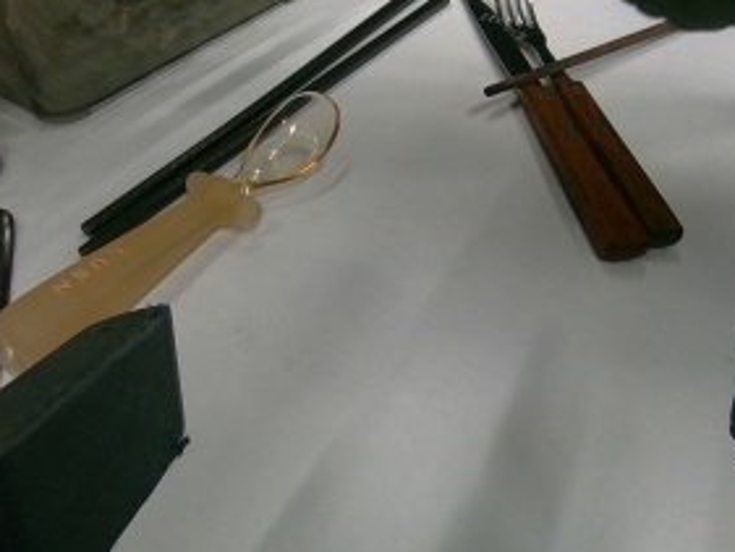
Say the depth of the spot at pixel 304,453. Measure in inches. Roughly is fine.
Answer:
5 inches.
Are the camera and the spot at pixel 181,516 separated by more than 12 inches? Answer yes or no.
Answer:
No.
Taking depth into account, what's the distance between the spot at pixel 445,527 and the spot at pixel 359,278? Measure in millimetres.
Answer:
77 millimetres.
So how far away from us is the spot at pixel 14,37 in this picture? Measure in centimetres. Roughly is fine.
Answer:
18 centimetres.
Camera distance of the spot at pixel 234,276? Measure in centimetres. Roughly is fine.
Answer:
17 centimetres.
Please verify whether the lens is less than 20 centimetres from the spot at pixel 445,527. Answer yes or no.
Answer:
Yes.
